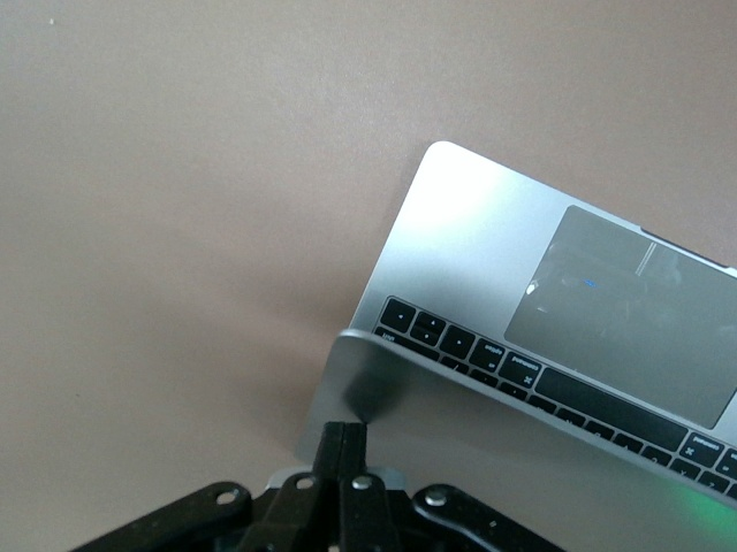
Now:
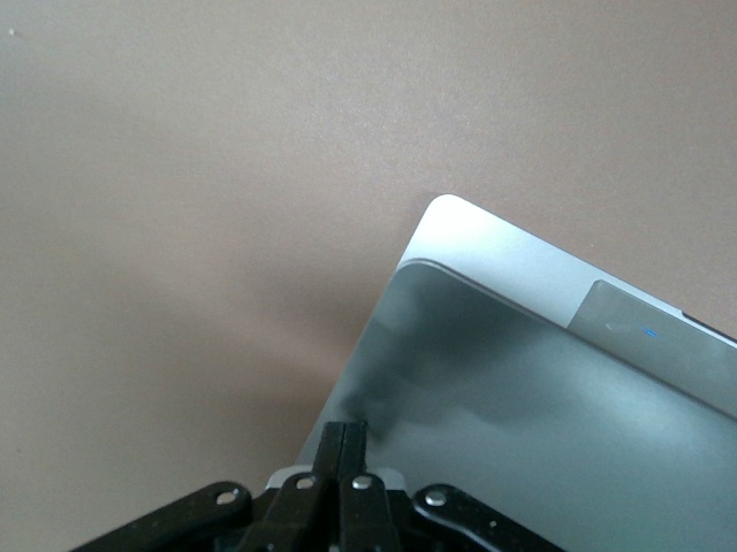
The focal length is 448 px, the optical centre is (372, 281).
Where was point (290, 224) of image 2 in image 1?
[308, 177]
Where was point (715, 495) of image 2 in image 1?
[675, 379]
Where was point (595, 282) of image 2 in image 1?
[568, 208]
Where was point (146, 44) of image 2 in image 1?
[172, 26]
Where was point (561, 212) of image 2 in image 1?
[537, 151]
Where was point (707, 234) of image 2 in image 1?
[658, 162]
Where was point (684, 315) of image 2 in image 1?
[643, 230]
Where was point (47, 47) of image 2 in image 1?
[83, 34]
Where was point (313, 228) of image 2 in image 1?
[328, 179]
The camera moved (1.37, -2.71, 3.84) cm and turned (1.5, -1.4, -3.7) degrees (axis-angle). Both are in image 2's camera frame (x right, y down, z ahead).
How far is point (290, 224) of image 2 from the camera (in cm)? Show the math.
In image 1: (308, 177)
Lens distortion: small
Corrected for the turn = (308, 177) rotated by (-1.5, 1.4, 3.7) degrees = (326, 186)
Disparity in y = 186 - 224 = -38 px
Pixels from centre = 186 - 281 = -95 px
Depth = (focal length × move down - pixels from centre × move ahead) / disparity = (448 × (-2.71) - (-95) × 3.84) / (-38) = (-1214.08 - (-364.8)) / (-38) = -849.28 / (-38) = 22.3 cm
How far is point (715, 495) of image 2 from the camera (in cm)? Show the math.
In image 1: (675, 379)
Lens distortion: small
Corrected for the turn = (675, 379) rotated by (-1.5, 1.4, 3.7) degrees = (686, 413)
Disparity in y = 413 - 495 = -82 px
Pixels from centre = 413 - 281 = 132 px
Depth = (focal length × move down - pixels from centre × move ahead) / disparity = (448 × (-2.71) - 132 × 3.84) / (-82) = (-1214.08 - 506.88) / (-82) = -1720.96 / (-82) = 21.0 cm
